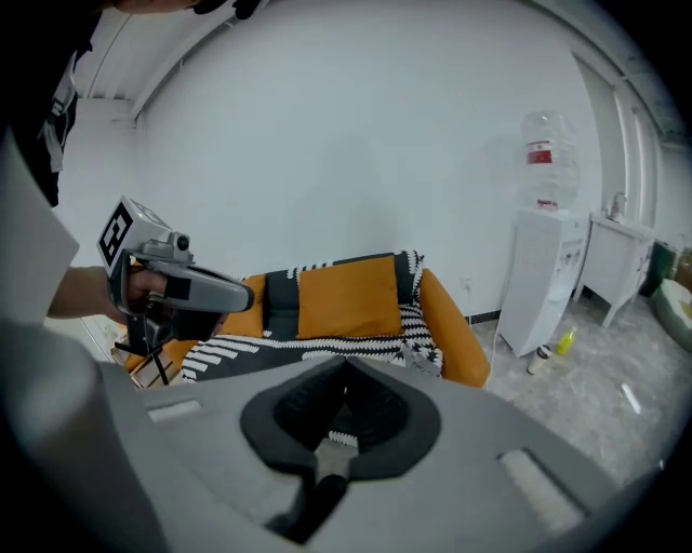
Estimate the camera's range to the orange cushion located at (349,298). Tell me briefly.
Its depth is about 29.8 in.
Can you estimate how wide the orange cushion located at (349,298) actually is? Tell me briefly.
Something like 18.9 in.
